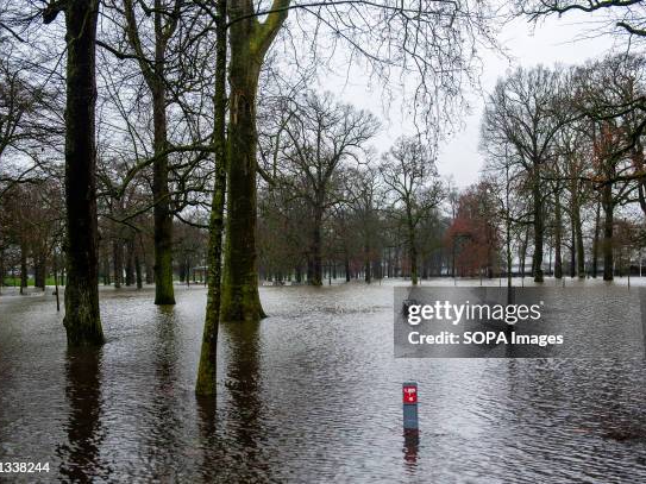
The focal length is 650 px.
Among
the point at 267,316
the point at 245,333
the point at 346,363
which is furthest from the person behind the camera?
the point at 267,316

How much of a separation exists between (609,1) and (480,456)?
43.5 ft

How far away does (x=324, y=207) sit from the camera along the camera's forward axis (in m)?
52.1

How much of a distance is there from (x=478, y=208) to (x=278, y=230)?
19224 millimetres

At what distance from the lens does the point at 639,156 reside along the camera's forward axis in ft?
66.8

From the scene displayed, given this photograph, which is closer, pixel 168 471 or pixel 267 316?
pixel 168 471

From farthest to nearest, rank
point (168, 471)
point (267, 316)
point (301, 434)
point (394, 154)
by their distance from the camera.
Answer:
point (394, 154)
point (267, 316)
point (301, 434)
point (168, 471)

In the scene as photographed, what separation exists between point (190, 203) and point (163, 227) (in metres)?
2.76

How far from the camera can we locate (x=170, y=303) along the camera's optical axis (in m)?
27.8

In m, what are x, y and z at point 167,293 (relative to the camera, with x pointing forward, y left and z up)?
(27.85, 6.62, -2.17)

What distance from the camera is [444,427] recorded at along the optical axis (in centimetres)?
742

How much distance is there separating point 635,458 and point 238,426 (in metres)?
4.16

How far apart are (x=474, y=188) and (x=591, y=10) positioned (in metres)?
64.4

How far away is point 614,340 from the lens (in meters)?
14.4

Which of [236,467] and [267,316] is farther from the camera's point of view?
[267,316]

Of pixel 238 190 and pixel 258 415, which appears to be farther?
pixel 238 190

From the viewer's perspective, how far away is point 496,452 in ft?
21.0

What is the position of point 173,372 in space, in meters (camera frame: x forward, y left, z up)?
(11.20, 2.56, -2.23)

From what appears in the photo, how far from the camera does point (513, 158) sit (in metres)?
49.6

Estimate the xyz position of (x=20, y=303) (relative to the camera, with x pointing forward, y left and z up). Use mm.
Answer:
(32718, 15045, -3080)

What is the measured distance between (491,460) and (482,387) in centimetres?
363

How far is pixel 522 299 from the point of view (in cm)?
2639

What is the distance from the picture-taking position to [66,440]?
22.9ft
